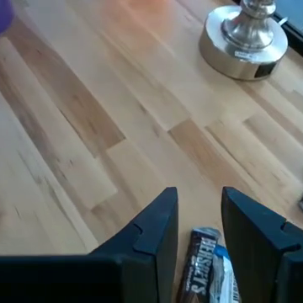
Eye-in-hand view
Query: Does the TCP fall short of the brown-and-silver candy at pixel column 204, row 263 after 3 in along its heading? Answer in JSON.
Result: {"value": true}
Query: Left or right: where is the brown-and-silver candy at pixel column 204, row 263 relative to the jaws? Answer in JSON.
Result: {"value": "right"}
